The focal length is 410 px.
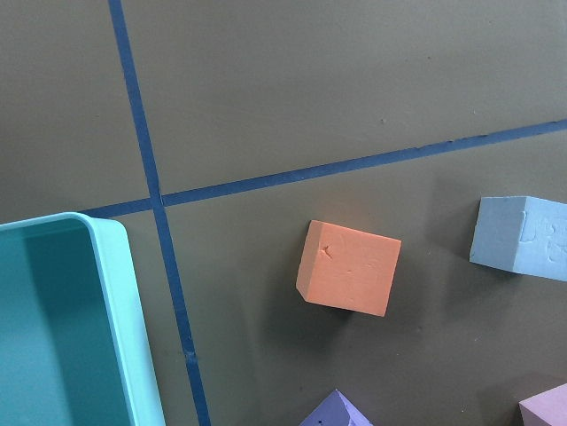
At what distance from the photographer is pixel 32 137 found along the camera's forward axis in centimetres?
33.2

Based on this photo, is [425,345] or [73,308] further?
[425,345]

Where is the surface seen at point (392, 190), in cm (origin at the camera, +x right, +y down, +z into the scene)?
(9.8, -2.3, 37.2)

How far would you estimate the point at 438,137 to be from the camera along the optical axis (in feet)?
1.230

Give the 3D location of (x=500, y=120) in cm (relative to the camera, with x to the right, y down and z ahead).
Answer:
(20.1, -8.8, 38.1)

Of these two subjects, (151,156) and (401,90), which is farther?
(401,90)

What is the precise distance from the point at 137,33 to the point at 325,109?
16.8 centimetres

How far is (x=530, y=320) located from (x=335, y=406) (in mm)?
206

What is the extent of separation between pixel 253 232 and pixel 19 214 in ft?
0.625

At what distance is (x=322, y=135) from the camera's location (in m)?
0.362

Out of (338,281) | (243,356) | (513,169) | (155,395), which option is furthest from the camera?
(513,169)

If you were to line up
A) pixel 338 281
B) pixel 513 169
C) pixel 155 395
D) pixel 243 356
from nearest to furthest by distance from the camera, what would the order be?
1. pixel 338 281
2. pixel 155 395
3. pixel 243 356
4. pixel 513 169

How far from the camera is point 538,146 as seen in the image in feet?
1.270

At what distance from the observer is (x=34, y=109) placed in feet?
1.086

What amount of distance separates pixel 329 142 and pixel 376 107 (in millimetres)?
53

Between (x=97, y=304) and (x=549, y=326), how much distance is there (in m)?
0.416

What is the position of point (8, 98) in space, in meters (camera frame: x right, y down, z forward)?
(-0.220, -0.093, 0.328)

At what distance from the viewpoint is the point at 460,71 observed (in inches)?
14.76

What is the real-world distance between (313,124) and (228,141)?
7.5 centimetres

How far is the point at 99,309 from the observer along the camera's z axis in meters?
0.342

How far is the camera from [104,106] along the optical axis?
1.108 ft

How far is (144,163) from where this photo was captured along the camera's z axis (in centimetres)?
34.4
